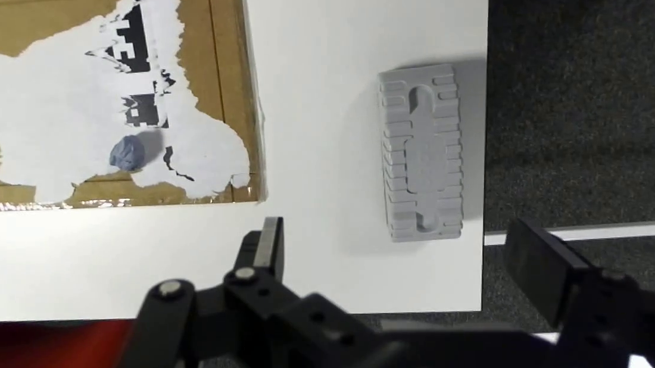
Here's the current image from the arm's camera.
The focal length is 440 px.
[INFO] the cardboard at (225, 58) to the grey block at (426, 158) straight line (millimeters): 183
[INFO] point (334, 67) distance from viewpoint (millimeters): 361
[INFO] shallower of the grey block at (426, 158) and point (205, 333): point (205, 333)
